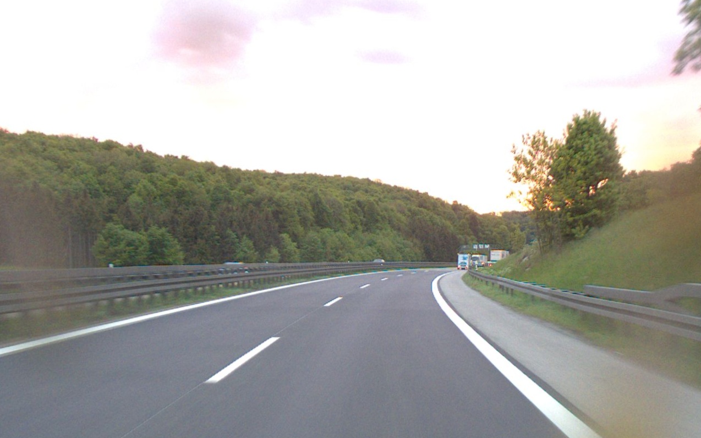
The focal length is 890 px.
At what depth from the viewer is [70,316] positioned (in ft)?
72.1

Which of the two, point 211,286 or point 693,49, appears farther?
point 211,286

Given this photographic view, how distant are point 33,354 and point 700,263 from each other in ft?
60.1

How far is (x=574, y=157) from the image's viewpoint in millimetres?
57539

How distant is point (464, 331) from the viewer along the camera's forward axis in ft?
64.1

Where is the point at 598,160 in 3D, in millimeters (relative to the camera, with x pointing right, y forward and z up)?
(16169, 57302, 3624)

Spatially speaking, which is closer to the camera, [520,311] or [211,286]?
[520,311]

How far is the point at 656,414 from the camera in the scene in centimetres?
896

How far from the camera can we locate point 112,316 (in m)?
23.5

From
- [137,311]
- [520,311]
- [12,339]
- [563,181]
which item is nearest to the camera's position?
[12,339]

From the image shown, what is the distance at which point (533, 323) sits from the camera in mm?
21827

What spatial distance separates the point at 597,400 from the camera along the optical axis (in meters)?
9.83

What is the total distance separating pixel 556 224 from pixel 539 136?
20.6 feet

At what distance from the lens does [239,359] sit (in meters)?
13.8

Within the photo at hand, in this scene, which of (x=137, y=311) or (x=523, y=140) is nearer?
(x=137, y=311)

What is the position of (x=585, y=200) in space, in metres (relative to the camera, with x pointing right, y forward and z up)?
(15.84, 59.25, 1.23)

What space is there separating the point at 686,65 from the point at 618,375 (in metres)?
17.9

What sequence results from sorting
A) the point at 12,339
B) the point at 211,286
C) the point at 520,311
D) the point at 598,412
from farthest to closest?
the point at 211,286
the point at 520,311
the point at 12,339
the point at 598,412

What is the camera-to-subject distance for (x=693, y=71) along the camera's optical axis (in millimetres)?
27514

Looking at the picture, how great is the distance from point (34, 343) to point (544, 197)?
49432mm

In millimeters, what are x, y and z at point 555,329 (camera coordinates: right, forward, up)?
(4644, 19868, -2397)

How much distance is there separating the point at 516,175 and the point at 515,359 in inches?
1742

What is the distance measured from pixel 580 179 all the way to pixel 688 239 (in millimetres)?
27622
